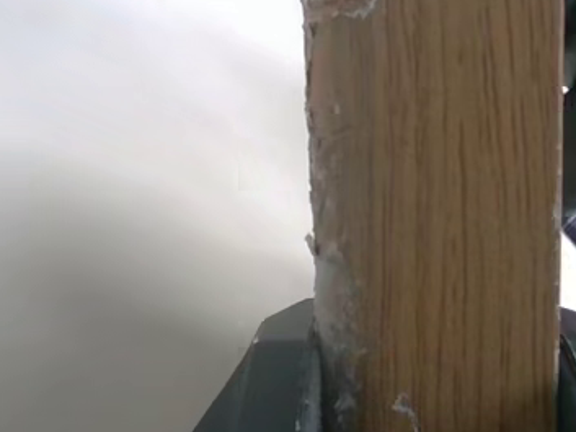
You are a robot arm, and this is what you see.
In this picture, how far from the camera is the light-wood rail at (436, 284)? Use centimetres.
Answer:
6.5 centimetres
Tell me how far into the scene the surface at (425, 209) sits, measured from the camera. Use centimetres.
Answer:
6.6 centimetres
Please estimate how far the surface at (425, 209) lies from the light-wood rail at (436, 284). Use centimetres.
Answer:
0.8 centimetres
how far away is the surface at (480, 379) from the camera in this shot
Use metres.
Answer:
0.064 metres
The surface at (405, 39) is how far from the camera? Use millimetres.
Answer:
67 millimetres
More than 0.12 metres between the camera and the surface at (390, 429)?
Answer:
no
